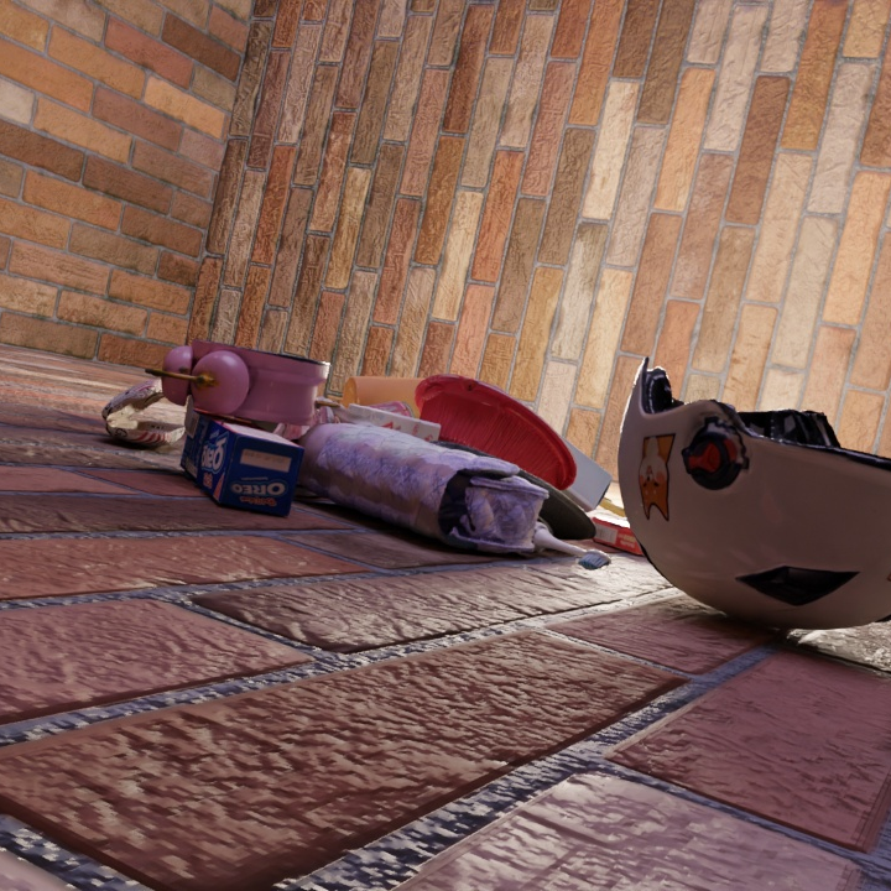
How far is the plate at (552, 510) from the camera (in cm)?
104.5
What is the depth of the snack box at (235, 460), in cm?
91.3
